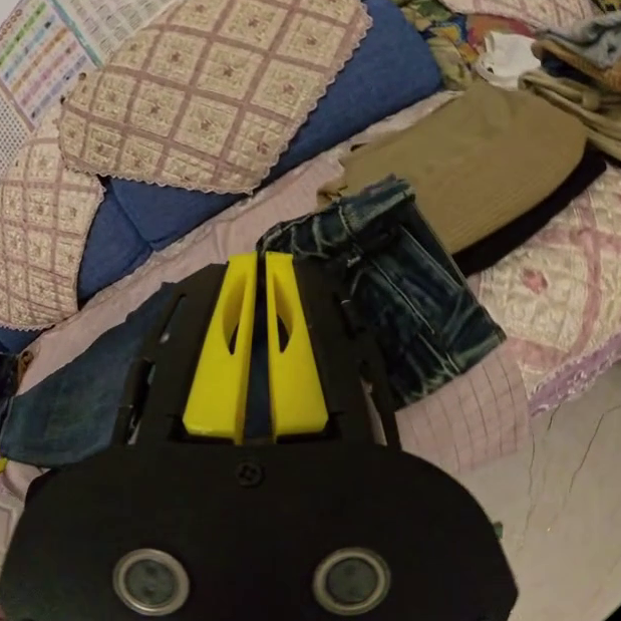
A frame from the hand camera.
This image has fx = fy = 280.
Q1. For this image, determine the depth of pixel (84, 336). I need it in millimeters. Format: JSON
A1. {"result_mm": 847}

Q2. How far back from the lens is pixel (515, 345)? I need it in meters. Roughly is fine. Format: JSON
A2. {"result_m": 0.34}

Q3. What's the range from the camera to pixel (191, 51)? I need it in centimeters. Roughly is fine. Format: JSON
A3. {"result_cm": 60}

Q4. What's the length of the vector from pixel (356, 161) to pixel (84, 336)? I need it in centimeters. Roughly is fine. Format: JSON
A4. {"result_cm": 109}

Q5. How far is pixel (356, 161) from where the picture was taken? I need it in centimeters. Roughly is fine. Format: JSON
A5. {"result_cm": 56}

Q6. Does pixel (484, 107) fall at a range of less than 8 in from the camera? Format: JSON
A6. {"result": false}

